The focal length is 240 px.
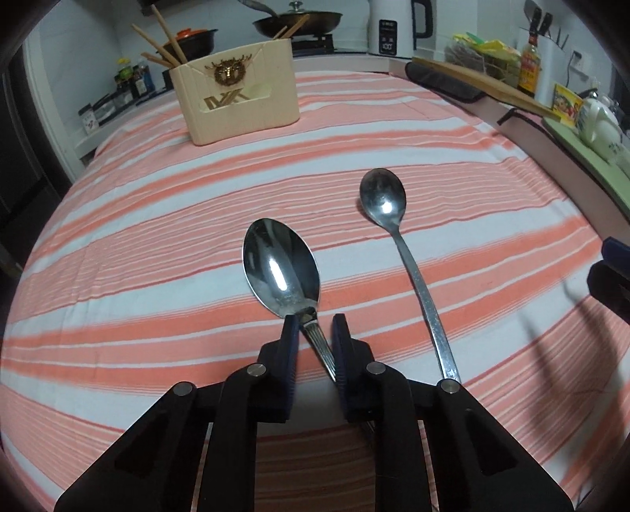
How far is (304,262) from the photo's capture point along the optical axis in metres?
0.140

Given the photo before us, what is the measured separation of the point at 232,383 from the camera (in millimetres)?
71

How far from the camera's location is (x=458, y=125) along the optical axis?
0.266 metres

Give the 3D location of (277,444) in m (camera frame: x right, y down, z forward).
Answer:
(-0.016, 0.086, 0.090)

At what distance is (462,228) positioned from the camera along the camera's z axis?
0.520 ft

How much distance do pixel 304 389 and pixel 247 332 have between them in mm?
44

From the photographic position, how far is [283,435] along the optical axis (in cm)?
9.3

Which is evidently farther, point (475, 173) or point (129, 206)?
point (129, 206)

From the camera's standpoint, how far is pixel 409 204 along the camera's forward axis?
0.178 m

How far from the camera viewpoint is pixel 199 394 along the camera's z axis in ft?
0.232

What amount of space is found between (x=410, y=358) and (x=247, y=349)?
8.6 centimetres

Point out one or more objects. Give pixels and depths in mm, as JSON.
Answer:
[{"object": "beige holder", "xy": [236, 99], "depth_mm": 248}, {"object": "striped cloth", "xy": [158, 221], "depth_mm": 195}, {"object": "big spoon", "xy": [282, 272], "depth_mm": 135}, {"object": "thin spoon", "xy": [406, 252], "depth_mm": 149}]

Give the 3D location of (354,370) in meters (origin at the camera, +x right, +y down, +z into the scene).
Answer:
(0.016, 0.041, 0.083)

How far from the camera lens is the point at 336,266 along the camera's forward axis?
149 millimetres

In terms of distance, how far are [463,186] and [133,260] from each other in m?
0.304

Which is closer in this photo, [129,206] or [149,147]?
[129,206]

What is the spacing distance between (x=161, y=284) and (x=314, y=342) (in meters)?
0.117

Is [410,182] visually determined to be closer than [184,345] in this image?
No
